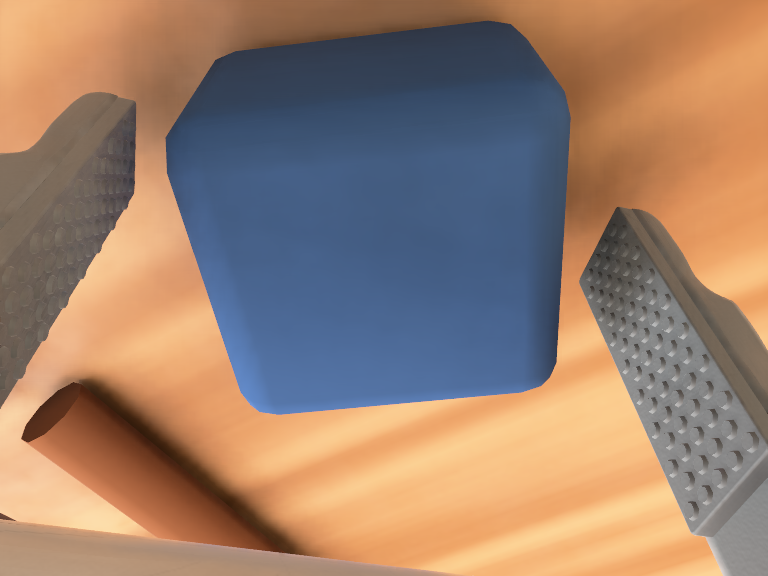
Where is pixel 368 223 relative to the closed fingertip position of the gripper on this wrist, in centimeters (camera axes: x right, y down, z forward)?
(-0.2, 0.9, -3.4)

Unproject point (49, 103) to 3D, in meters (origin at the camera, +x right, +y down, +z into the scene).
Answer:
(-0.076, -0.042, 0.149)

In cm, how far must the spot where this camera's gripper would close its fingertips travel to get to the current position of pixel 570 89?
5.1

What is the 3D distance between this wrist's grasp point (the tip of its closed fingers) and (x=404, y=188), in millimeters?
38

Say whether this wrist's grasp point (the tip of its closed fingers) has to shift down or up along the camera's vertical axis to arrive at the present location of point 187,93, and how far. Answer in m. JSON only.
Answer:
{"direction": "up", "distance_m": 0.025}

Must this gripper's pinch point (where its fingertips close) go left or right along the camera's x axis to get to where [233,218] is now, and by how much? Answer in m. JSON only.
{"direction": "left", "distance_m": 0.024}

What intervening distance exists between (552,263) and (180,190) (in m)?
0.07

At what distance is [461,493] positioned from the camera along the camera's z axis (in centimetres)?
23.5

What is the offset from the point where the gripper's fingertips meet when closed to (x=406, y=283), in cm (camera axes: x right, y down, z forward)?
(0.5, 1.9, -2.6)

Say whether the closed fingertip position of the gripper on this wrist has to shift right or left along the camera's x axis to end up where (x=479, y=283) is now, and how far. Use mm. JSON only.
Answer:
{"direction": "right", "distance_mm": 19}

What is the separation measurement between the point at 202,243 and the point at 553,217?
0.06 metres

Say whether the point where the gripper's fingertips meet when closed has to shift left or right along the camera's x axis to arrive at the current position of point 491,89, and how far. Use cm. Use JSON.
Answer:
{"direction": "right", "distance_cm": 1.8}

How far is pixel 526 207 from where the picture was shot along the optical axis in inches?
4.33

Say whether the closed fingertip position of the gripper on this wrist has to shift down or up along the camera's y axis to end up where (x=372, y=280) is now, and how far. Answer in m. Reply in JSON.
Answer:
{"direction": "down", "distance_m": 0.018}

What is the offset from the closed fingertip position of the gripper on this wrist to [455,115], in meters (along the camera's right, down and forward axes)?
(0.012, -0.008, -0.043)

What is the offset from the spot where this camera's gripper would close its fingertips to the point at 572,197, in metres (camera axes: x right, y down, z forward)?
(0.049, -0.003, 0.020)

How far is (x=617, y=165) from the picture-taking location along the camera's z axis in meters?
0.16

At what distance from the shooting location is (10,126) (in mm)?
152

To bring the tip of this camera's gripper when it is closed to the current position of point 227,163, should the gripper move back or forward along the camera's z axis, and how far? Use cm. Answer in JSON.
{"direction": "back", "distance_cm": 4.0}

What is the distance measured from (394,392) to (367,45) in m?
0.07
